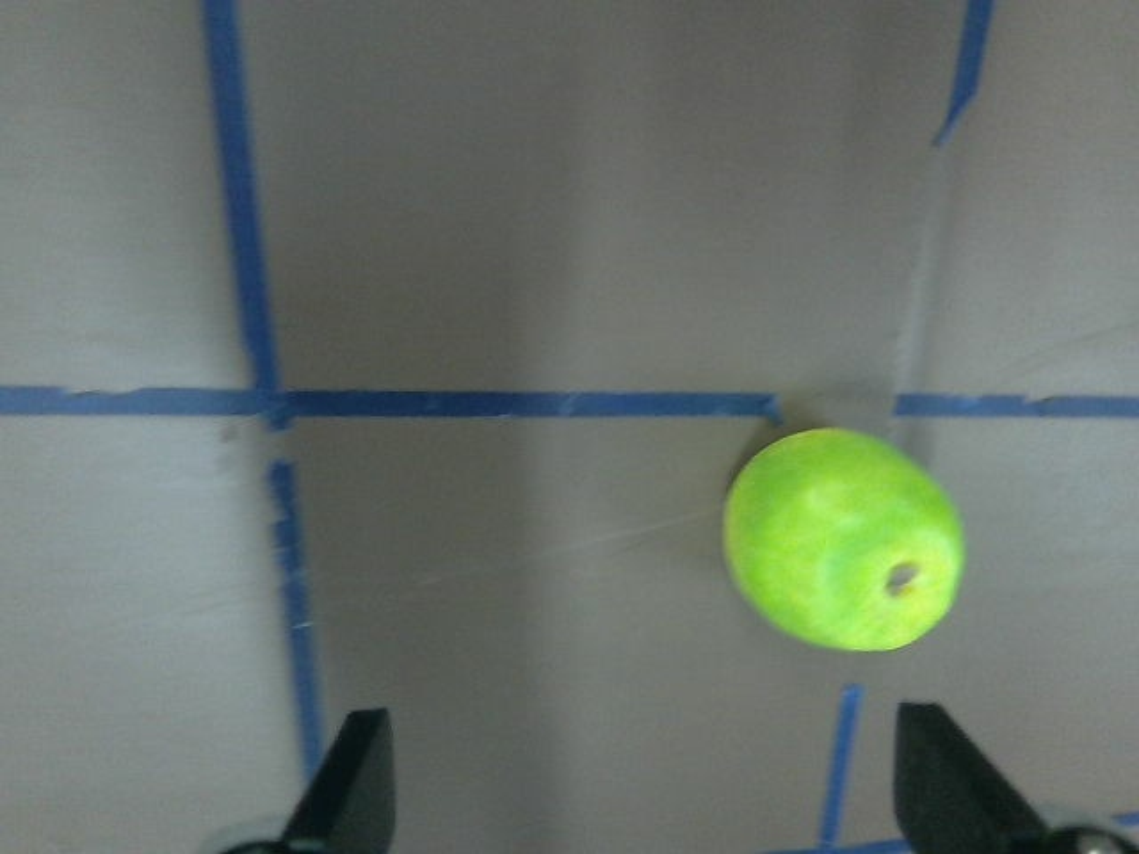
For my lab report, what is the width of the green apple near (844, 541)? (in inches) I'd say 3.3in.
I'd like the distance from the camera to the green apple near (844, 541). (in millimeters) Somewhere near 273mm.
